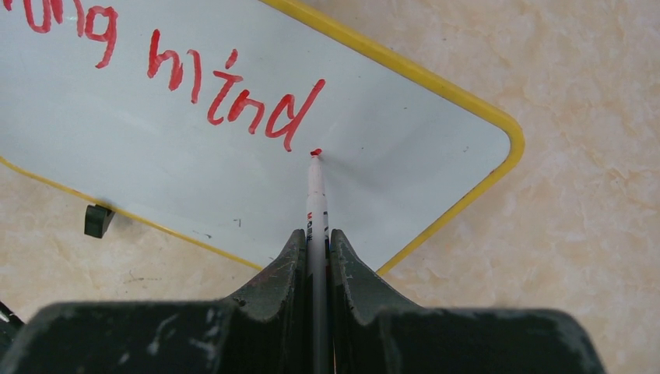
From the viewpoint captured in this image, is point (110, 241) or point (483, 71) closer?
point (110, 241)

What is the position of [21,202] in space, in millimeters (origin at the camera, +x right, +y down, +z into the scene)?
(-261, 11, 281)

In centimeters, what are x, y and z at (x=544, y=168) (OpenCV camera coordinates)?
(22.5, -2.2, 35.0)

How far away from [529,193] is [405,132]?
25.9cm

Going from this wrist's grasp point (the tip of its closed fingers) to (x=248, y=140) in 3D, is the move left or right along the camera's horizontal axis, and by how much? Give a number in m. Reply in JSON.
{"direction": "left", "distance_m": 0.041}

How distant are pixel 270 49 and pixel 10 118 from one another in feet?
0.640

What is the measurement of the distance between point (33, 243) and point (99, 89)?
0.628ft

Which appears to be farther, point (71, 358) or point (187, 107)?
point (187, 107)

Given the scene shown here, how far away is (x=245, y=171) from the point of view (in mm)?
203

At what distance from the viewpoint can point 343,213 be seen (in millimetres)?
209

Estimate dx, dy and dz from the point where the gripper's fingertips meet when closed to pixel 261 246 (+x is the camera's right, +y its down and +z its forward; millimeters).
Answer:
(-49, 24, 111)

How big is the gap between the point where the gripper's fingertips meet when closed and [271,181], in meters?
0.068

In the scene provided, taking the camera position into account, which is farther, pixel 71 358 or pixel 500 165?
pixel 500 165

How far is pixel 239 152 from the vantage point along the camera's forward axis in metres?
0.192

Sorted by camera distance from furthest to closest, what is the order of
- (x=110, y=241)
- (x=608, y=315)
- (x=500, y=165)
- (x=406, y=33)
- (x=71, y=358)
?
1. (x=608, y=315)
2. (x=406, y=33)
3. (x=110, y=241)
4. (x=500, y=165)
5. (x=71, y=358)

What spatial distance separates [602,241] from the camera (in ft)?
1.199

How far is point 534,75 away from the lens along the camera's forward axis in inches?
13.50

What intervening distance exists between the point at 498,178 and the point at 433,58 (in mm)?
201

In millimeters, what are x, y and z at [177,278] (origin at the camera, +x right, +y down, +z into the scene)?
(-138, 80, 302)

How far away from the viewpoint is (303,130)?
171mm

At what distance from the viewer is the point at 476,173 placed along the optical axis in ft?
0.552

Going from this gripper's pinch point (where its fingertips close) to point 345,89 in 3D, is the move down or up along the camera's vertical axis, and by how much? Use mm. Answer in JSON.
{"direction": "up", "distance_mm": 65}

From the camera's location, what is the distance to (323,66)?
0.145m

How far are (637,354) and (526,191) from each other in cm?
23.7

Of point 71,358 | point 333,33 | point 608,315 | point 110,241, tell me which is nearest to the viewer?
point 71,358

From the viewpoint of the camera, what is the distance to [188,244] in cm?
30.2

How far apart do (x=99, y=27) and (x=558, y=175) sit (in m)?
0.407
